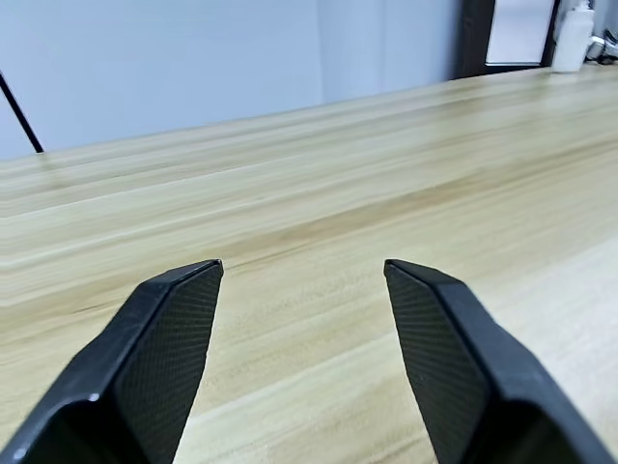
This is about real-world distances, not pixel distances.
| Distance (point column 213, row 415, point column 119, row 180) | 16.3 inches |
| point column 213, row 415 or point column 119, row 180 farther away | point column 119, row 180 |
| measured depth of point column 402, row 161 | 14.6 inches |
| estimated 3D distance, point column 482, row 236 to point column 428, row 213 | 1.9 inches |
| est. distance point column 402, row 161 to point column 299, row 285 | 10.1 inches |
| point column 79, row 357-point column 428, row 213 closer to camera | point column 79, row 357 |
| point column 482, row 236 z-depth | 8.6 inches |
